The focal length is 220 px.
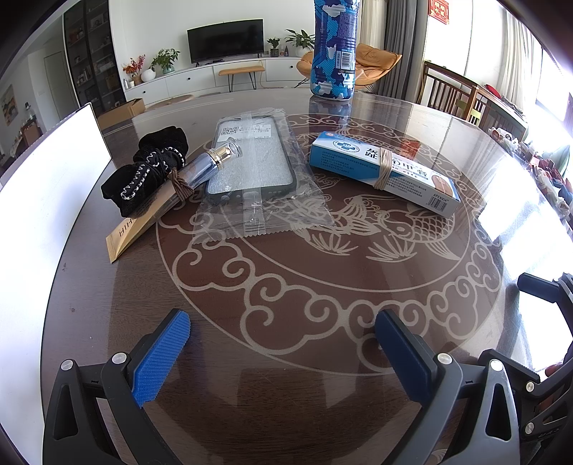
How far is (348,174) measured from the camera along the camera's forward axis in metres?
0.175

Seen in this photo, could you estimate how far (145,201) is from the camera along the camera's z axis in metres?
0.148

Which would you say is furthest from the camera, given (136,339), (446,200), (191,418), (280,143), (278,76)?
(278,76)

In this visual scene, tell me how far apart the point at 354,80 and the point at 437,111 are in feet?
1.092

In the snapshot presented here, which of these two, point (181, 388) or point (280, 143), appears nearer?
point (181, 388)

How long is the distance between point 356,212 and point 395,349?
10.9 centimetres

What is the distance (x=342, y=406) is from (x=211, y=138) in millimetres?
286

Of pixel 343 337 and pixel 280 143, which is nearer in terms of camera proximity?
pixel 343 337

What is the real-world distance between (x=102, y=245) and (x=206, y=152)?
120mm

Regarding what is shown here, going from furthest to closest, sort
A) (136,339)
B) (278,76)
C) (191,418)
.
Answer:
(278,76) → (136,339) → (191,418)

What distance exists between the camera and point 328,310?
11.6cm

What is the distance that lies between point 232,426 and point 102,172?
327mm

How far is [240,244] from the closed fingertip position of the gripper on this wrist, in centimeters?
4.7

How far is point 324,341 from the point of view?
106mm

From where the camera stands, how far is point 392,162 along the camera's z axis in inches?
6.37

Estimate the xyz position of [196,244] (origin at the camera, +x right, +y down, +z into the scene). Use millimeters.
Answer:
(-58, -2, 143)

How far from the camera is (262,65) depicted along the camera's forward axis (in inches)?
74.06

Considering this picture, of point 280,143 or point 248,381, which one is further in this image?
point 280,143

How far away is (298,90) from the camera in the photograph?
38.1 centimetres

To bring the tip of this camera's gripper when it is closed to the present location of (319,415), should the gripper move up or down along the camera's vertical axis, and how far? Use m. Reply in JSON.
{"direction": "down", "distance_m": 0.046}

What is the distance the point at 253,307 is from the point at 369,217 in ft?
0.354

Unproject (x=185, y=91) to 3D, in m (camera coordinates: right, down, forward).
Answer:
(-1.160, -1.899, 1.983)

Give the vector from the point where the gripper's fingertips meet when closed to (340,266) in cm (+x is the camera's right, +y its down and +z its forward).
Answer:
(3.7, -2.3, 0.2)

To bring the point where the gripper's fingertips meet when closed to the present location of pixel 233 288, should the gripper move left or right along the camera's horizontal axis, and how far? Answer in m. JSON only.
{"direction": "left", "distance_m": 0.027}

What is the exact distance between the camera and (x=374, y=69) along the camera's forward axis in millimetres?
1377

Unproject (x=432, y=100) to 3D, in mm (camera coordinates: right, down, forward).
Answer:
(1589, -1548, 1496)

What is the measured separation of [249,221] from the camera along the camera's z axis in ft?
0.484
